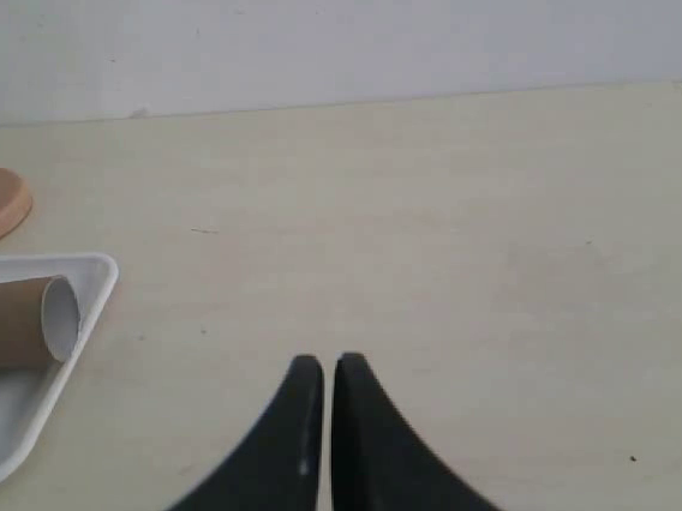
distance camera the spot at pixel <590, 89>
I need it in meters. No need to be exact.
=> about 0.64 meters
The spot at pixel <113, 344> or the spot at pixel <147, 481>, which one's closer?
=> the spot at pixel <147, 481>
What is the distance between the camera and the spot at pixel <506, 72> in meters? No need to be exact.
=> about 0.64 meters
